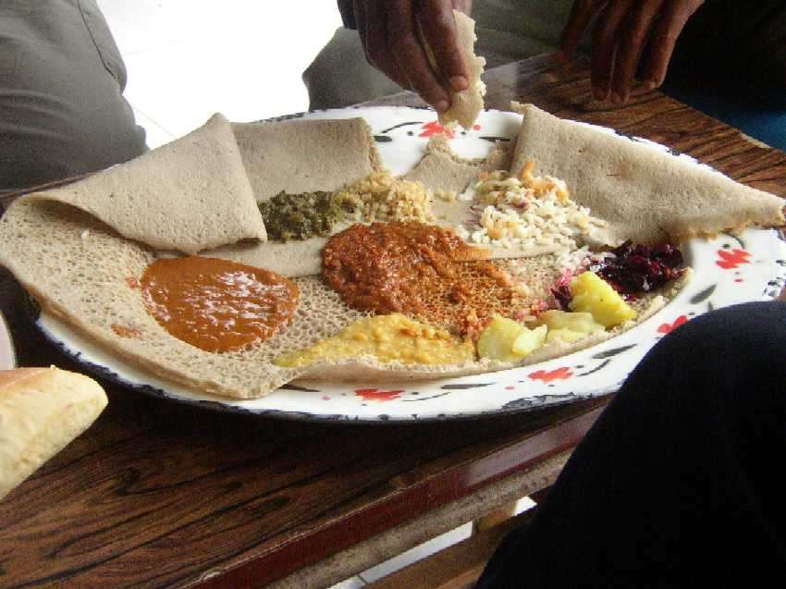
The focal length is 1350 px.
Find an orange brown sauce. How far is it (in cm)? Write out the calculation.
Pixel: (416, 276)
Edges: (322, 253), (516, 298)
Apparent size = √((516 - 322)² + (298 - 253)²) = 199 px
True size ≈ 12.9 cm
Depth = focal length × true size / apparent size = 1350 × 12.9 / 199 = 87.5 cm
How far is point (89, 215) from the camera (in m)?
0.857
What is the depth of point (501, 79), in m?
1.113
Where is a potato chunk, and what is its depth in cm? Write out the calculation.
Pixel: (567, 325)
Edges: (529, 323), (605, 327)
Apparent size = √((605 - 529)² + (327 - 323)²) = 76 px
True size ≈ 4.6 cm
Depth = focal length × true size / apparent size = 1350 × 4.6 / 76 = 81.7 cm
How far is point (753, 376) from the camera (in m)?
0.506
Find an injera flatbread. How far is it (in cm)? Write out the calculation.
Pixel: (639, 182)
Edges: (519, 141), (778, 225)
Apparent size = √((778 - 519)² + (225 - 141)²) = 272 px
True size ≈ 18.9 cm
Depth = focal length × true size / apparent size = 1350 × 18.9 / 272 = 93.8 cm
